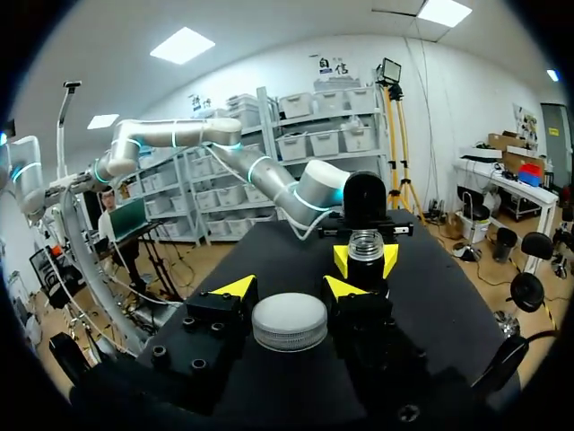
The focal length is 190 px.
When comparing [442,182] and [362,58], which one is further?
[442,182]

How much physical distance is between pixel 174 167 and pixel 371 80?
2900mm

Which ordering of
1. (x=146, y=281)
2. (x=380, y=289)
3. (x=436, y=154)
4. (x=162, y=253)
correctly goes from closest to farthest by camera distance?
(x=380, y=289) → (x=146, y=281) → (x=436, y=154) → (x=162, y=253)

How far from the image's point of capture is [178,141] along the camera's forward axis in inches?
20.10

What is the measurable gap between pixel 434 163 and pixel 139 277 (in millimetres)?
3624

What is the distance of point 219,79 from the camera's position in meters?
2.08

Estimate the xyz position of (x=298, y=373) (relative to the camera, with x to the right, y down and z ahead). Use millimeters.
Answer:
(10, 247, 213)

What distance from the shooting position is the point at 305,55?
177.7 cm

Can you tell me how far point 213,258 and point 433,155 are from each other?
2.96m

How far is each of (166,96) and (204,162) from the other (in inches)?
73.39

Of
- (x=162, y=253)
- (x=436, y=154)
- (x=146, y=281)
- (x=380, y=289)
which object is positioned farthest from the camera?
(x=162, y=253)

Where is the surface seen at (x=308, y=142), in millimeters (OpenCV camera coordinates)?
(157, -665, 1709)

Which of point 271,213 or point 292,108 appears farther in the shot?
point 271,213

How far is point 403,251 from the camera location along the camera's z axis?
0.45 metres

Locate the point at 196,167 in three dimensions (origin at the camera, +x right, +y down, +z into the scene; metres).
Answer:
(-1.122, -0.532, 2.002)

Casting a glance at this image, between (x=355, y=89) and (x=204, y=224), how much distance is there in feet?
7.67

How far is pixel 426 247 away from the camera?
0.43 metres

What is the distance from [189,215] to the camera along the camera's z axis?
7.198ft

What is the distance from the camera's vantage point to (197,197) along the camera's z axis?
211.0 cm

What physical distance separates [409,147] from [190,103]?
10.389 ft

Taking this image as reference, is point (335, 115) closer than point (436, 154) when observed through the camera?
Yes

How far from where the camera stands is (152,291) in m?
1.39

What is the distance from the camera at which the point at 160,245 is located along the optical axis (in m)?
2.56
